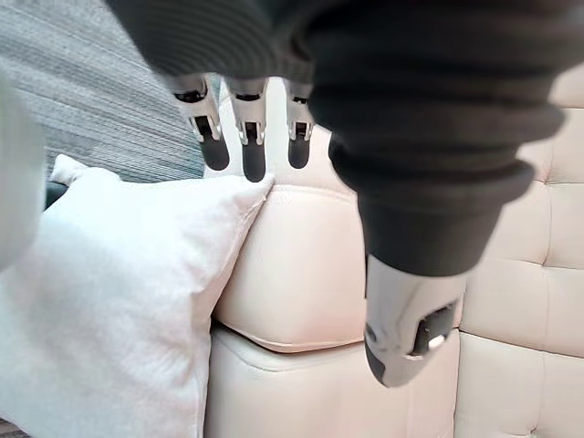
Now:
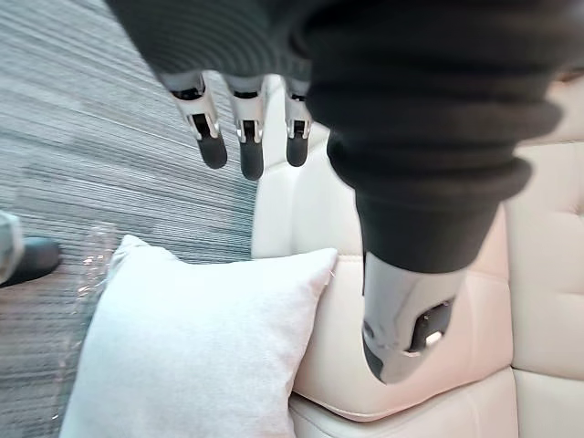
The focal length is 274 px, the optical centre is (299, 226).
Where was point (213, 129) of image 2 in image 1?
on the gripper
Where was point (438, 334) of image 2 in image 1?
on the gripper
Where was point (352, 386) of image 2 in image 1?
[272, 310]
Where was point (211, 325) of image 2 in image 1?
[119, 234]
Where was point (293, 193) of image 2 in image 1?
hidden
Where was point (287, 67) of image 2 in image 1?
on the gripper
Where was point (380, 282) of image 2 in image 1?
on the gripper
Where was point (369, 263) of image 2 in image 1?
on the gripper
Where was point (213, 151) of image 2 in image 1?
on the gripper
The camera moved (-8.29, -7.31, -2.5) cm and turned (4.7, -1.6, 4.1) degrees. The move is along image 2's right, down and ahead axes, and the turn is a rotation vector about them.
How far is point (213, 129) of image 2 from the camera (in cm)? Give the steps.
Same point in image 1: it moves with the camera, so can't triangulate
Estimated depth ≈ 14.3 cm
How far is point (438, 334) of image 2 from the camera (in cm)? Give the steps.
Same point in image 1: it moves with the camera, so can't triangulate
Estimated depth ≈ 8.3 cm
